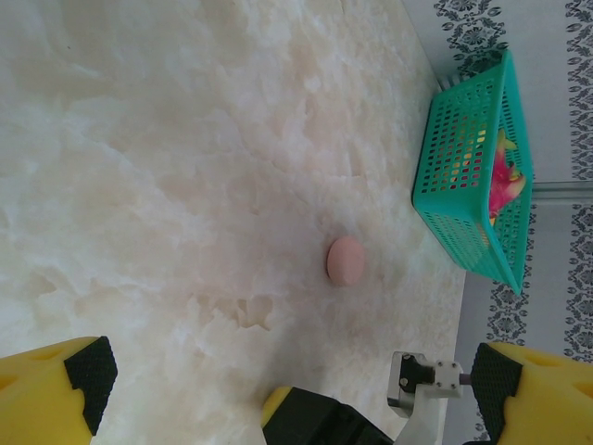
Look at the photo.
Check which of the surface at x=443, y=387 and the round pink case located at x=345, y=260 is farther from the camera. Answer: round pink case located at x=345, y=260
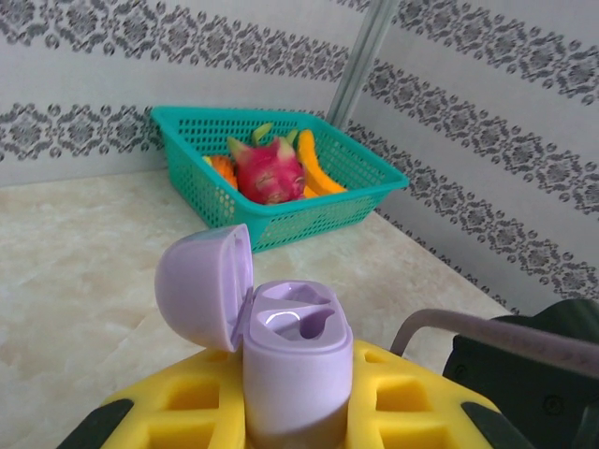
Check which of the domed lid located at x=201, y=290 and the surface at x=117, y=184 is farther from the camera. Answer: surface at x=117, y=184
